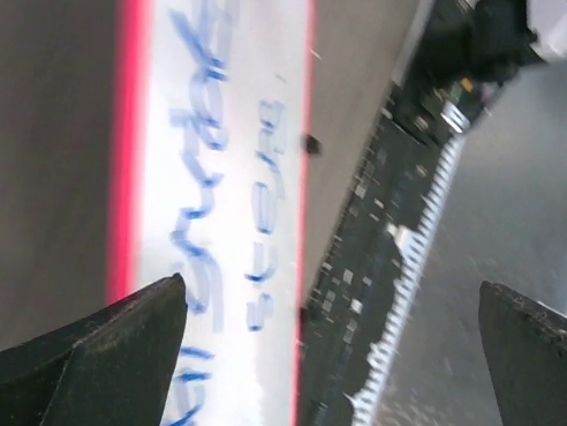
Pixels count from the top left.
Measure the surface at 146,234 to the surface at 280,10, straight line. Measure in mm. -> 243 millimeters
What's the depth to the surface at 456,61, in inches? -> 21.3 inches
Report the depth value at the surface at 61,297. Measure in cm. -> 39.0 centimeters
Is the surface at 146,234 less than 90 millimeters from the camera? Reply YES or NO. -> NO
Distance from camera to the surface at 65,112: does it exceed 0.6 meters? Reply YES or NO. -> NO
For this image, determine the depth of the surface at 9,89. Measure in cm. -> 37.6 centimeters
